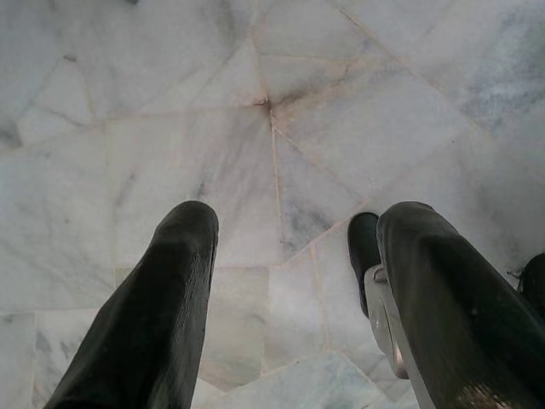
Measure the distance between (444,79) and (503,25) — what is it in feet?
0.390

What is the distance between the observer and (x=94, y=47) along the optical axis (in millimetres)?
722

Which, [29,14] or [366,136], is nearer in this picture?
[366,136]

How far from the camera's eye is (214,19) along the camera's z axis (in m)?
0.647

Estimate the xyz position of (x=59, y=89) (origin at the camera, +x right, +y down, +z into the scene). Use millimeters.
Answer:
(-482, -263, 756)

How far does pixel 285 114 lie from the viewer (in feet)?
2.105

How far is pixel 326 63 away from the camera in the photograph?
0.614 m

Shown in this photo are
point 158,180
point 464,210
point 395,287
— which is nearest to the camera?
point 395,287

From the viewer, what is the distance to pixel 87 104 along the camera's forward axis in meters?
0.734

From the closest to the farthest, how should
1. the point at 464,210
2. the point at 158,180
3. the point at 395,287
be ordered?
the point at 395,287 → the point at 464,210 → the point at 158,180

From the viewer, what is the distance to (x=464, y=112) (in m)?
0.578

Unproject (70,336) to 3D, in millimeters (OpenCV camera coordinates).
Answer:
(-443, 283, 734)

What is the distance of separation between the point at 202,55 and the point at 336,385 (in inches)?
26.51

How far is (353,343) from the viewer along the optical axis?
0.619 metres

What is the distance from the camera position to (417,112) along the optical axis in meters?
0.592

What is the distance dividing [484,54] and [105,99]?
2.379 ft

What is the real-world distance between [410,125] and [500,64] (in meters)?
0.170

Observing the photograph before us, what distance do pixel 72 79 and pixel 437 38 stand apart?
740 millimetres

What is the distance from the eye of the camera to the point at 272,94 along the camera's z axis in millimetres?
640

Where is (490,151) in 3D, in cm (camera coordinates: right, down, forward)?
(36.4, -9.3, 57.1)

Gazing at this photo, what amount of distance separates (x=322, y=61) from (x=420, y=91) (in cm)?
17.9

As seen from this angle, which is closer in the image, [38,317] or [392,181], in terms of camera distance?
[392,181]

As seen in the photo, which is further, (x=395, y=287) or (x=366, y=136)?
(x=366, y=136)
